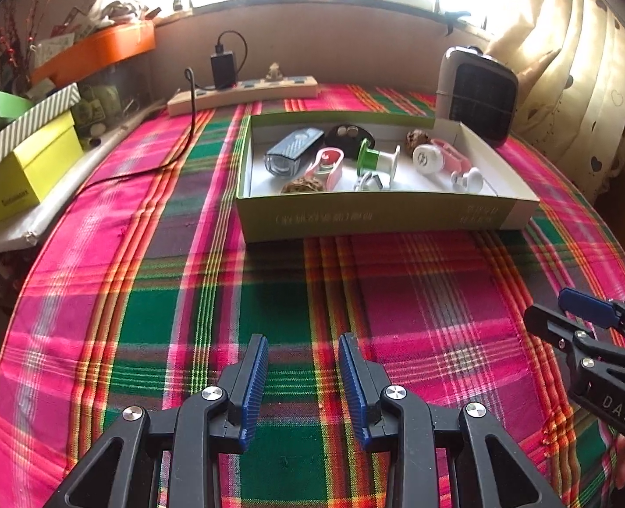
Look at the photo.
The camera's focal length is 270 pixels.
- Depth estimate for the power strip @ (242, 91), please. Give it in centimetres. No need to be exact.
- It's about 37 cm away.
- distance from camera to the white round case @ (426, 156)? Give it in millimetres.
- The white round case @ (426, 156) sits about 217 mm away.
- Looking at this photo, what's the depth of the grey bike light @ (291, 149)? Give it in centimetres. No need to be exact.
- The grey bike light @ (291, 149) sits about 21 cm away.
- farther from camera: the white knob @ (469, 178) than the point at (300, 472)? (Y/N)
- Y
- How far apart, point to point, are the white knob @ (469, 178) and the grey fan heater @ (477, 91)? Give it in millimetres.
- Roughly 169 mm.
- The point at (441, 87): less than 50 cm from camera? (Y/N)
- Y
